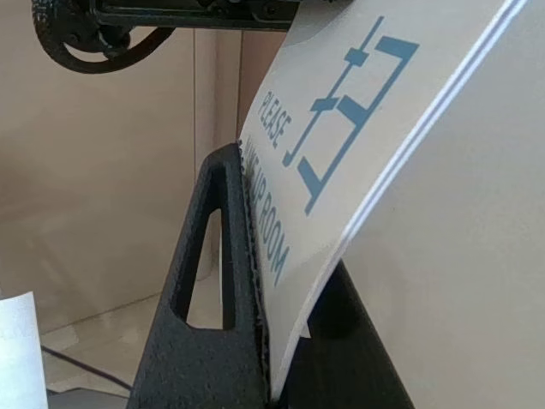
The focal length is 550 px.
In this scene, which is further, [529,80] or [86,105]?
[86,105]

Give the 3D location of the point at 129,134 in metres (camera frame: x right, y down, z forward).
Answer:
(-0.234, -0.113, 0.870)

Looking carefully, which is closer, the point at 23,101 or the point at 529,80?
the point at 529,80

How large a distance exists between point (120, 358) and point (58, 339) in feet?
0.446

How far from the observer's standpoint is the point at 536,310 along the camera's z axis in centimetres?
46.5

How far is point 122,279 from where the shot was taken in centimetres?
106.0

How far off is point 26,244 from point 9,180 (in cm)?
13.7

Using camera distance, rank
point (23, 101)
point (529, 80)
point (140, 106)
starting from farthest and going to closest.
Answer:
point (140, 106) → point (23, 101) → point (529, 80)

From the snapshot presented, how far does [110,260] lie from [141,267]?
0.252ft

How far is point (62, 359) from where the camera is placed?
39.25 inches

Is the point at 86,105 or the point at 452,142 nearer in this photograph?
the point at 452,142

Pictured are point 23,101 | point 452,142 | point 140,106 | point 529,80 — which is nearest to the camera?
point 529,80

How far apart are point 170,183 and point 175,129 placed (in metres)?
0.114

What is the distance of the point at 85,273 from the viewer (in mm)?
994

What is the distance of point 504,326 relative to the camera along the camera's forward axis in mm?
501

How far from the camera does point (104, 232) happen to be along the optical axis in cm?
96.2

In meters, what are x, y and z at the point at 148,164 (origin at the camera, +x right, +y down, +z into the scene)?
(-0.216, -0.068, 0.927)

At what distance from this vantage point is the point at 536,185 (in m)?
0.426

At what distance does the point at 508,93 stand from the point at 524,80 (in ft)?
0.053

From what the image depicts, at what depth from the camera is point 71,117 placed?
0.792 metres

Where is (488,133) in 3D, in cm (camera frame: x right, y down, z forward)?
(16.2, -5.5, 44.8)

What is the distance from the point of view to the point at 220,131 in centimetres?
101.3

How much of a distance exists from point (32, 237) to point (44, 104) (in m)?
0.247
